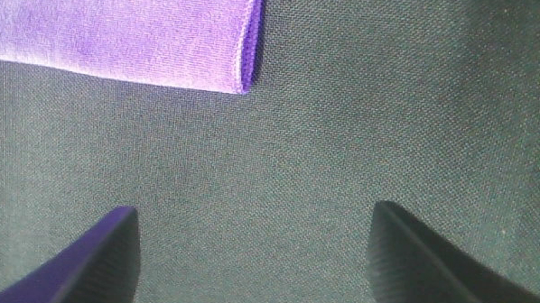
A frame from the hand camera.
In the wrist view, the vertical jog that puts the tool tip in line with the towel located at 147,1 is 4 centimeters up.
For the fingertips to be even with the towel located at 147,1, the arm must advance 16 centimeters.
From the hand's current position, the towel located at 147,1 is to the left.
